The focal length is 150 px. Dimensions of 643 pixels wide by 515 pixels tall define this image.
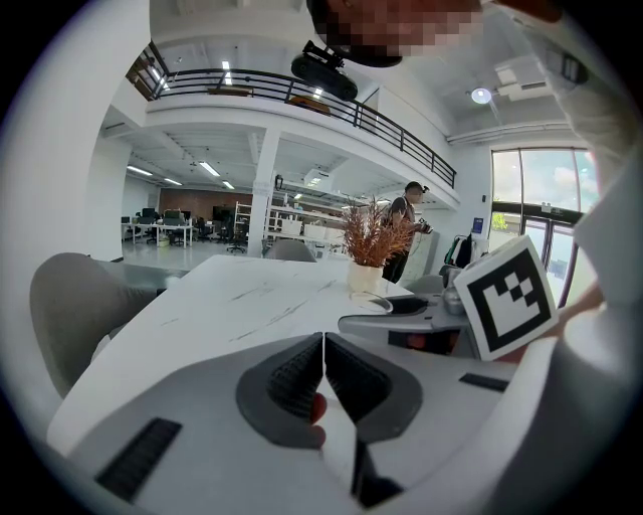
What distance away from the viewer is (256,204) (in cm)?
209.6

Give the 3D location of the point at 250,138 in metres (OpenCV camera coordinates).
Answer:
(-1.350, -2.236, 2.248)

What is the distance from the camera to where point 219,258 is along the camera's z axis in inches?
20.80

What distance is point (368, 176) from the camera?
3.595 meters

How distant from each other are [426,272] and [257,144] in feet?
19.703

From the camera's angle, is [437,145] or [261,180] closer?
[261,180]

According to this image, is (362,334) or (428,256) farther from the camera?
(428,256)

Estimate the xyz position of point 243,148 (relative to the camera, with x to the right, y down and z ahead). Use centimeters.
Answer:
(-186.9, -258.3, 288.6)

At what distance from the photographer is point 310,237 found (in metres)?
2.609

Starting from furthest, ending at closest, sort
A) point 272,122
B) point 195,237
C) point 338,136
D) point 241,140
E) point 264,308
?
point 195,237 > point 241,140 > point 338,136 > point 272,122 > point 264,308

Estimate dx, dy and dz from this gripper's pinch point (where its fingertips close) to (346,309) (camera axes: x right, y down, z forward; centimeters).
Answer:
(4.5, 6.4, 22.2)

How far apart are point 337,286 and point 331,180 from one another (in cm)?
247.6

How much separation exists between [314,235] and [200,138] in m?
3.419

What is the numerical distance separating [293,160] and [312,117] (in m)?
1.638

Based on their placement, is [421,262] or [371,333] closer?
[371,333]

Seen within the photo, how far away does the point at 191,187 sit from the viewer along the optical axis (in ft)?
14.464

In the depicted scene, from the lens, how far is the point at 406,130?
8.982 ft

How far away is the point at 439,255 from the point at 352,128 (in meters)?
4.475

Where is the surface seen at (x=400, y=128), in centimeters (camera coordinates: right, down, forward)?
(181.1, -303.4, 268.0)

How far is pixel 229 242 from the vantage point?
540.8 centimetres

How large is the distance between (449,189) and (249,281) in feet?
16.964

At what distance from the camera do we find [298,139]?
84.01 inches

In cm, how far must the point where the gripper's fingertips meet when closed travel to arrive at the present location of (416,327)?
7.1

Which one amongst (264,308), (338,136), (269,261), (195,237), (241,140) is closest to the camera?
(264,308)

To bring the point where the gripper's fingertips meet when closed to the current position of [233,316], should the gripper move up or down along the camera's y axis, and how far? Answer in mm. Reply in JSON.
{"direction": "down", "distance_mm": 48}

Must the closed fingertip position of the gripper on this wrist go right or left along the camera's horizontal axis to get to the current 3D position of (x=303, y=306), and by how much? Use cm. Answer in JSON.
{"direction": "left", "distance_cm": 4.9}

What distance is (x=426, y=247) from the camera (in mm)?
4369
